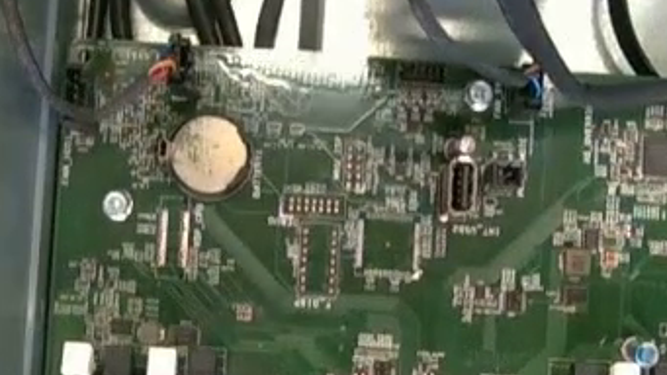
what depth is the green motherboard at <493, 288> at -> 21 cm
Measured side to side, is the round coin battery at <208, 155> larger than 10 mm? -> yes
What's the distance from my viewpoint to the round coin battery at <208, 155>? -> 20 cm
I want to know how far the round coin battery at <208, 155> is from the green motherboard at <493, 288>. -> 8 cm
